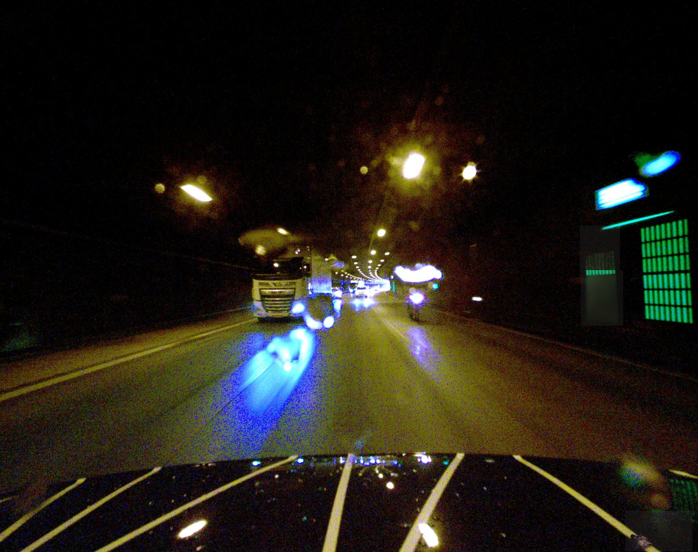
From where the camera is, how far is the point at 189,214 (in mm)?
13324

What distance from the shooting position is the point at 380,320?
606 inches

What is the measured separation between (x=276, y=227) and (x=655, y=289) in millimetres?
14901

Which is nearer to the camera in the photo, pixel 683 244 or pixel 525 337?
pixel 683 244

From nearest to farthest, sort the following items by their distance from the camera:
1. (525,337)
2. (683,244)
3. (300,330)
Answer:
(683,244) → (525,337) → (300,330)

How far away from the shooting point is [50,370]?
7.30m

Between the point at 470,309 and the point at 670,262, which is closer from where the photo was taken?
the point at 670,262

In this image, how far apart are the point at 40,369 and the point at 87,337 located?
4265 millimetres

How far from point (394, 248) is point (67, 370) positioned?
26987 millimetres

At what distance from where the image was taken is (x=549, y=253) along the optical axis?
11.0 metres

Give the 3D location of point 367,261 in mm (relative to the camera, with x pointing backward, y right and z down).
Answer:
(-45155, 2606, -1913)

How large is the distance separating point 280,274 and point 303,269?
3.64 feet

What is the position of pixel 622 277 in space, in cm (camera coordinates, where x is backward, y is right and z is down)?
(-835, 712, 5)

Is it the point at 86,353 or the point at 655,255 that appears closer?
the point at 655,255

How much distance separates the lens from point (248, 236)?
1899 cm

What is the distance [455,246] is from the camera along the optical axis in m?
21.2

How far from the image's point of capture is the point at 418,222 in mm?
18854

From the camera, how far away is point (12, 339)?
28.7 feet

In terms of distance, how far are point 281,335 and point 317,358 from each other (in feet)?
14.1

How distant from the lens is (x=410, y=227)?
67.2 ft

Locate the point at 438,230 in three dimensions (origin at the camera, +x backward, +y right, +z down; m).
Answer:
(-21.82, 6.03, -3.03)

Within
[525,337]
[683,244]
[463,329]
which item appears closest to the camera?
[683,244]

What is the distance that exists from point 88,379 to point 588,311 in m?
12.6
